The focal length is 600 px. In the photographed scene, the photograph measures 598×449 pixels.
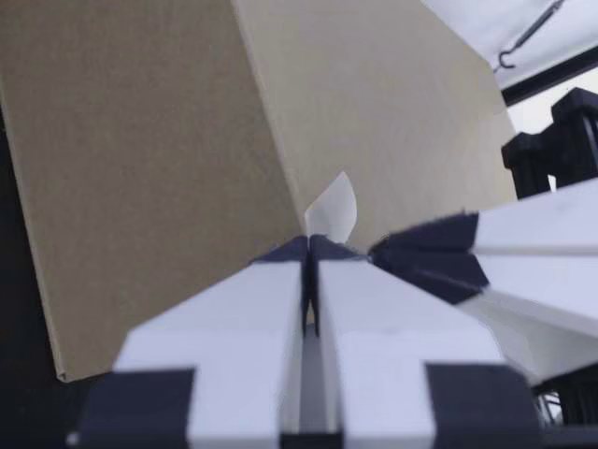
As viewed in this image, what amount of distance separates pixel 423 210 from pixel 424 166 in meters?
0.031

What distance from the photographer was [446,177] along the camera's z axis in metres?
0.298

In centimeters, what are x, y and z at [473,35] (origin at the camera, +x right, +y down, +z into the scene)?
(14.9, -17.8, 56.8)

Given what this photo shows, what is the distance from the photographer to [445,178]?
0.972 ft

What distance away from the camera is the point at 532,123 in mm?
698

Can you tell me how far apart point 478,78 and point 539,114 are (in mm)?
266

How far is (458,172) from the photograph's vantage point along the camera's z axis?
318 millimetres

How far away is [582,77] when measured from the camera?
0.658 meters

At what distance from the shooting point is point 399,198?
238mm

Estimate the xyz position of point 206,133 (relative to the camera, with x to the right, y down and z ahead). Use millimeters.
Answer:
(-37, -29, 198)

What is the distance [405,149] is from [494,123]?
0.214 m

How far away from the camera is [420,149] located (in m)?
0.282

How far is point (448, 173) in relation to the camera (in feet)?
0.997

